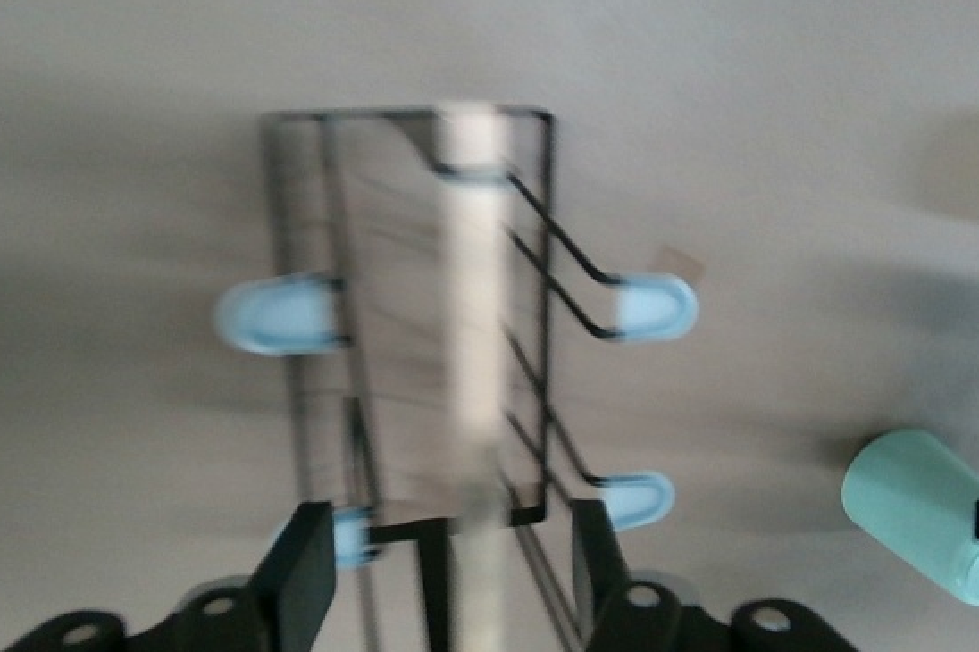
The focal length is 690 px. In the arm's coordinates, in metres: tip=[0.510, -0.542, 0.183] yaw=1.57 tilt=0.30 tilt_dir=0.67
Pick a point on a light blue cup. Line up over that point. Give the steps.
Light blue cup: pixel (910, 492)
Spot straight below the gripper: (401, 278)
Offset right in the picture ≈ 0.282 m
Offset up in the picture ≈ -0.142 m
Picture right, in the arm's axes = (cos(yaw), sin(yaw)) = (cos(1.57), sin(1.57)) = (0.001, 1.000)
Picture up, in the arm's axes = (-sin(yaw), cos(yaw)) = (-1.000, 0.001)
Move = offset right × picture right + offset up × picture up = 0.282 × (0.001, 1.000) + (-0.142) × (-1.000, 0.001) = (0.142, 0.282) m
Goal = tip + move = (0.510, -0.542) + (0.142, 0.282) = (0.652, -0.260) m
Distance to move = √(0.142² + 0.282²) = 0.316 m
Already lined up (within 0.02 m)? 0.316 ≥ 0.02, so no
